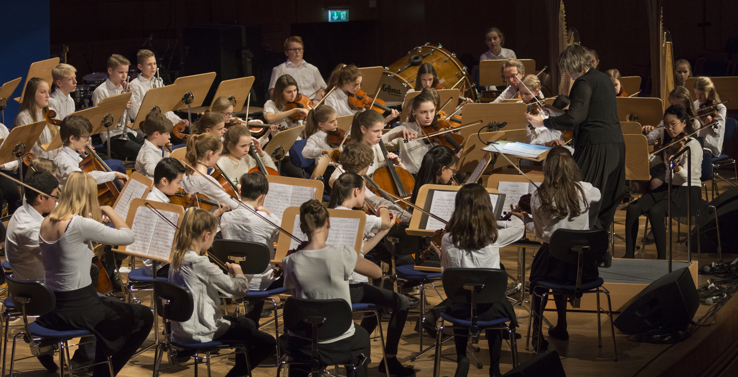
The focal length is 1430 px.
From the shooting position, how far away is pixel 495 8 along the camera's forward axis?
21.0 meters

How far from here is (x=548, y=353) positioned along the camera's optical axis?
5148mm

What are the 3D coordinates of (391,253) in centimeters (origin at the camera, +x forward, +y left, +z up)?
(743, -12, -34)

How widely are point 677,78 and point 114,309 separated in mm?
8571

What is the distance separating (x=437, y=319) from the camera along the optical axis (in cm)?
647

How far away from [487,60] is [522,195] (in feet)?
20.6

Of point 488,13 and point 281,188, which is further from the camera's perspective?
point 488,13

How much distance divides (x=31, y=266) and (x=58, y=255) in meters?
0.52

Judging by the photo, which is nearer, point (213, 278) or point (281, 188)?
point (213, 278)

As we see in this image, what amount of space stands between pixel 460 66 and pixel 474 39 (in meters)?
6.72

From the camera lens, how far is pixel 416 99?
32.1 ft

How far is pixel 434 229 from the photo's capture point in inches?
278

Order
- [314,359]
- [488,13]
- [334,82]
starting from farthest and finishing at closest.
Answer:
1. [488,13]
2. [334,82]
3. [314,359]

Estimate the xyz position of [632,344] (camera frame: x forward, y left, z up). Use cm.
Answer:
(716, -132, -78)

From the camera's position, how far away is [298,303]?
17.2ft

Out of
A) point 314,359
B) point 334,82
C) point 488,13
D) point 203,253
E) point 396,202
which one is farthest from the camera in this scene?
point 488,13

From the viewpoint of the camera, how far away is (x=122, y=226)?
20.8 feet

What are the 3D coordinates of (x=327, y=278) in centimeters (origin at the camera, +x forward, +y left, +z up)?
(546, 16, -34)

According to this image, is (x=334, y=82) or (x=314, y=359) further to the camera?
(x=334, y=82)

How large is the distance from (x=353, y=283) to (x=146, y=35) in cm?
1583

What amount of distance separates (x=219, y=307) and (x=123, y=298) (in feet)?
9.08

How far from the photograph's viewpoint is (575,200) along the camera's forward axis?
6773 mm

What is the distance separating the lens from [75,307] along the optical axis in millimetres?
5922
